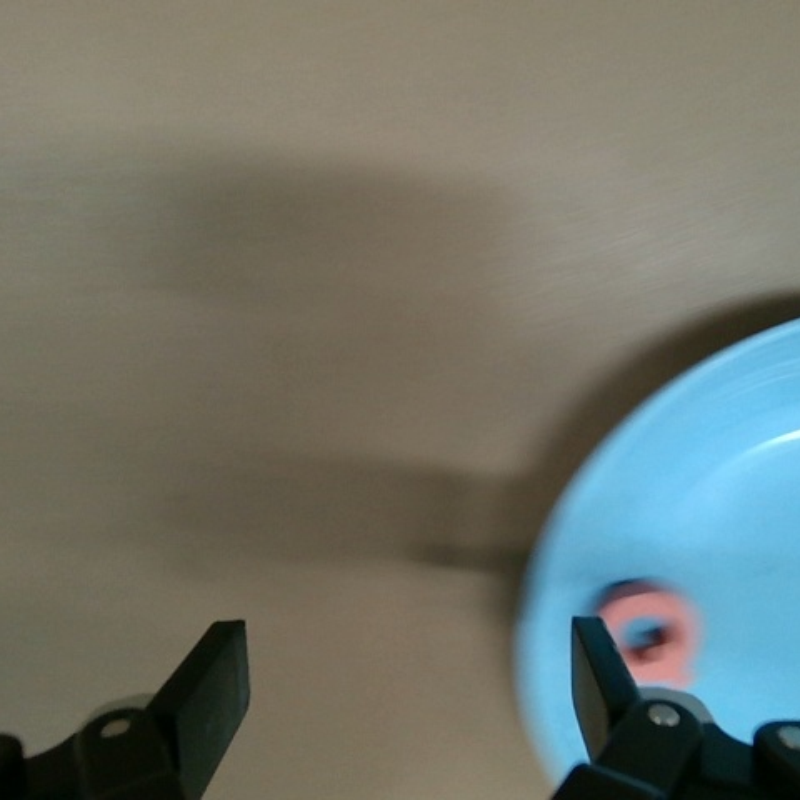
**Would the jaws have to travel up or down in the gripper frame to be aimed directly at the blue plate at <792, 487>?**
It's up.

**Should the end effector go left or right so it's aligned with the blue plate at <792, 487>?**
Right, judging by the image.

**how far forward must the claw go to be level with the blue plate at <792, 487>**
Looks like 0.032 metres.

